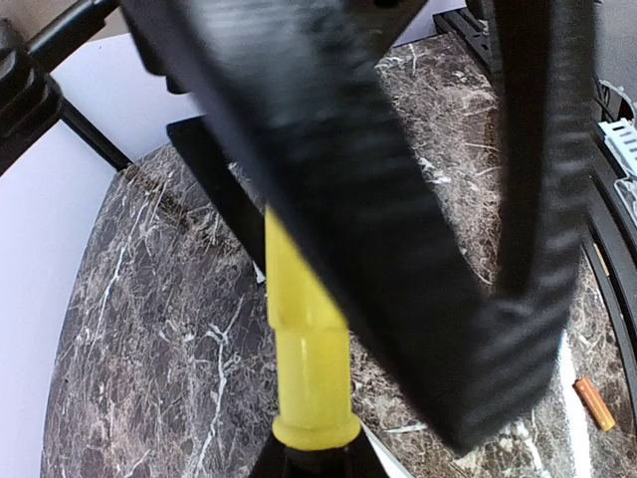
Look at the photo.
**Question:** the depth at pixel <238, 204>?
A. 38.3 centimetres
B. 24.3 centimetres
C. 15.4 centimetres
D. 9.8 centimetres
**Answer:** D.

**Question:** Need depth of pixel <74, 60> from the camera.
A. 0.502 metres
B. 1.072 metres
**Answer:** A.

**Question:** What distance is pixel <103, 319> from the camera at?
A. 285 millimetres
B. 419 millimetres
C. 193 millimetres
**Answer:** B.

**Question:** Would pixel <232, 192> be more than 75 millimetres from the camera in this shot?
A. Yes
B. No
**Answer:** A.

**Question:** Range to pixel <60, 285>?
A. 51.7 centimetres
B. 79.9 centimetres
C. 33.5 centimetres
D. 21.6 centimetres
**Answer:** A.

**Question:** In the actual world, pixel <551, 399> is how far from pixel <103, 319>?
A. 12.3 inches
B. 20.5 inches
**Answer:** B.

